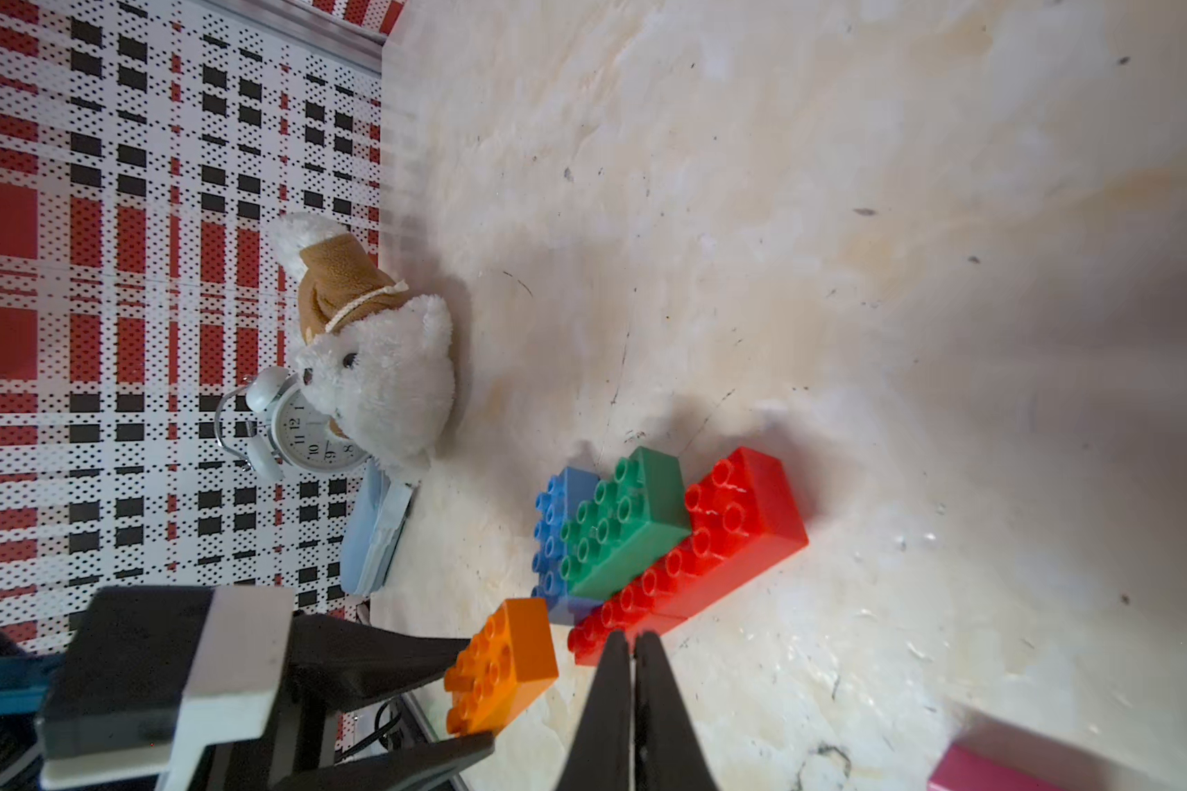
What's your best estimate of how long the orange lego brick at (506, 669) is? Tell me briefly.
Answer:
Somewhere around 6.9 centimetres.
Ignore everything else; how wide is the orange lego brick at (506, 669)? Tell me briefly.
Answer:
Something like 3.8 centimetres.
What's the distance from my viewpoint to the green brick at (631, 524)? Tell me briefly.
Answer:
Estimated at 17.4 centimetres.
